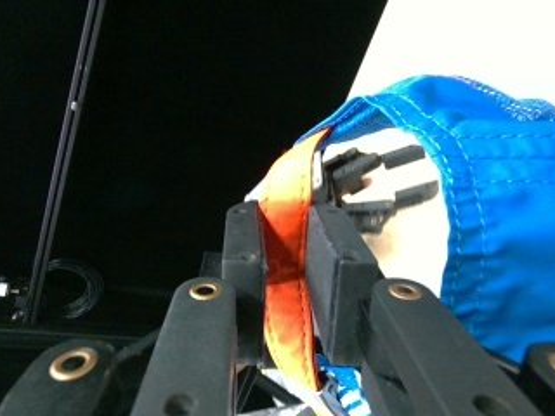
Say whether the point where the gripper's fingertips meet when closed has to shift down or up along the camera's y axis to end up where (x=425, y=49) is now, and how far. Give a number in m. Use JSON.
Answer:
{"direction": "up", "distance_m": 0.198}

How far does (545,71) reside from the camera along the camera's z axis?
1.118 ft

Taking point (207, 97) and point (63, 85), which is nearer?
point (63, 85)

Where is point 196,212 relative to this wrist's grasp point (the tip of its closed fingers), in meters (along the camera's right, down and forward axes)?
(-0.287, 0.009, 1.206)

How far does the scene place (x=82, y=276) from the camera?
4.154 ft

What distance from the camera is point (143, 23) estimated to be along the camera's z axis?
0.996 meters

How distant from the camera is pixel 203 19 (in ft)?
3.450

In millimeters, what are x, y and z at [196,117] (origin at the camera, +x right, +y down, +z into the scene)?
(-254, -285, 1166)

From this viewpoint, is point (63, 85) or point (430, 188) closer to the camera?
point (430, 188)

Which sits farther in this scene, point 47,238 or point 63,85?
point 47,238

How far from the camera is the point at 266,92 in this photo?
1.215 meters

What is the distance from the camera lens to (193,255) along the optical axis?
139.8 cm

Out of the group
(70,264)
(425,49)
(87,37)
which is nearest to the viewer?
(425,49)

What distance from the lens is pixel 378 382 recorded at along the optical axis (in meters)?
0.071

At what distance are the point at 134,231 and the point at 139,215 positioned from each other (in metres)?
0.063

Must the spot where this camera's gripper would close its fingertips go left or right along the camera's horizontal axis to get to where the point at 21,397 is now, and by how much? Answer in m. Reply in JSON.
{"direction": "left", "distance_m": 0.034}

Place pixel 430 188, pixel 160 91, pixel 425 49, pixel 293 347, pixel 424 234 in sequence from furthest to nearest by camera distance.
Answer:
pixel 160 91 → pixel 425 49 → pixel 424 234 → pixel 430 188 → pixel 293 347

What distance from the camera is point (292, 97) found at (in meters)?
1.257

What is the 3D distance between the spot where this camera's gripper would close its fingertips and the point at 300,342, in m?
0.040

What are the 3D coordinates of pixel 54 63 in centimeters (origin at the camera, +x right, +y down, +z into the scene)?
(-58.6, -38.1, 94.4)

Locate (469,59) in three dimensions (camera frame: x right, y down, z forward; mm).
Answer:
(201, -156, 411)

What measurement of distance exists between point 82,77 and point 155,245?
0.602 metres

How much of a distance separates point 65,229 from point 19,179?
211mm

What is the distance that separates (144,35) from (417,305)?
113.1 centimetres

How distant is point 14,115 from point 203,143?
53.3cm

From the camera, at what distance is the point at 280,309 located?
124 millimetres

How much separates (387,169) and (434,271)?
0.386 feet
